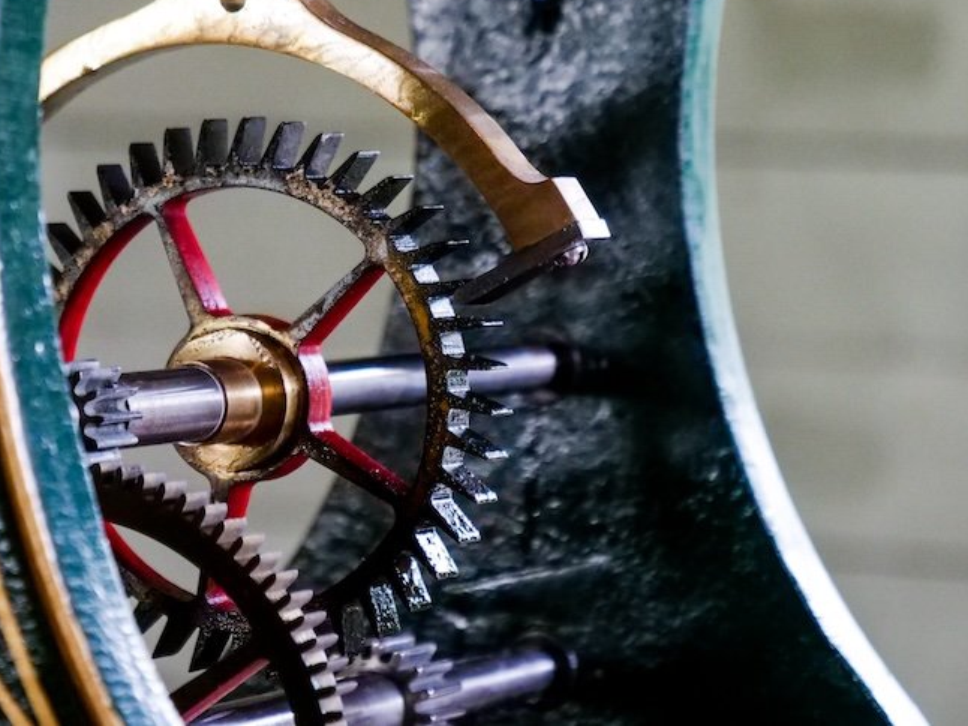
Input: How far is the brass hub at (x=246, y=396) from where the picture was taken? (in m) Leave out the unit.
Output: 0.792
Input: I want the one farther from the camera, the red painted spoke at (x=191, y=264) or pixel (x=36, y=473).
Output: red painted spoke at (x=191, y=264)
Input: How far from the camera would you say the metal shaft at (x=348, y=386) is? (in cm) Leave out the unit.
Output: 81.0
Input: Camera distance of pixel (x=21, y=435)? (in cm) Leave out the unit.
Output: 60.2
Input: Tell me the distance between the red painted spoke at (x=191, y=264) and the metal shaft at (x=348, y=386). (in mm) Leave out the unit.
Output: 65
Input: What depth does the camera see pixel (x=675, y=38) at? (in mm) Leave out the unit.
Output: 860
